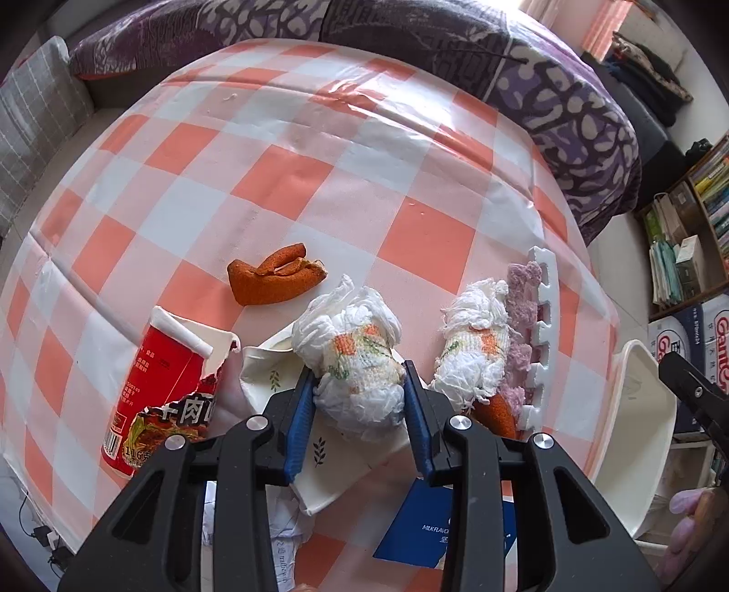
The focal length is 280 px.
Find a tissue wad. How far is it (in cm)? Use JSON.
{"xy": [355, 364], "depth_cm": 9.6}
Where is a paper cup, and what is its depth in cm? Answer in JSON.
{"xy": [328, 460], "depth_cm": 9.9}
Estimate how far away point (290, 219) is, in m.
0.172
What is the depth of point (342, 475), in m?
0.098
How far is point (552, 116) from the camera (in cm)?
25.3
